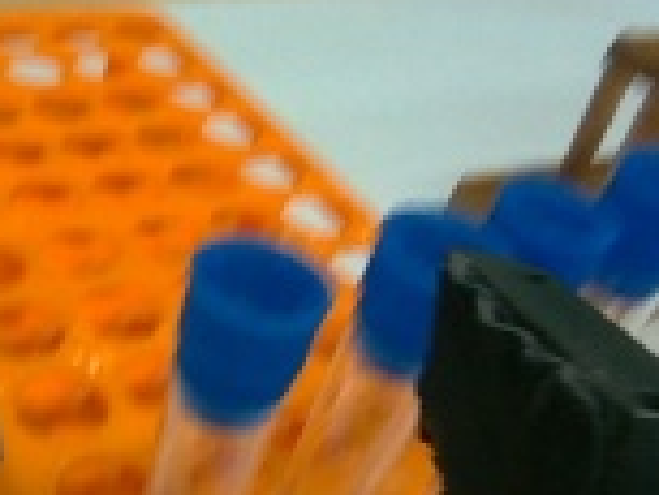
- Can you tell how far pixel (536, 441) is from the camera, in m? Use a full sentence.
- In this image, the depth of pixel (536, 441) is roughly 0.081 meters.
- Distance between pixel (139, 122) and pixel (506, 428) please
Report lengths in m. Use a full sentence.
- Going straight from pixel (139, 122) to pixel (506, 428) covers 0.203 meters.
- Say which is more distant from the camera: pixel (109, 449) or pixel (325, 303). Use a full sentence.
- Between pixel (325, 303) and pixel (109, 449), the one that lies farther from the camera is pixel (109, 449).
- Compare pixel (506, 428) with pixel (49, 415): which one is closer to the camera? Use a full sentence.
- Comparing pixel (506, 428) with pixel (49, 415), the nearer to the camera is pixel (506, 428).
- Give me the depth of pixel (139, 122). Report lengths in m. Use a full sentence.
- The depth of pixel (139, 122) is 0.268 meters.
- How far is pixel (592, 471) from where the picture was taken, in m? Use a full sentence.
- The distance from the camera to pixel (592, 471) is 0.074 meters.
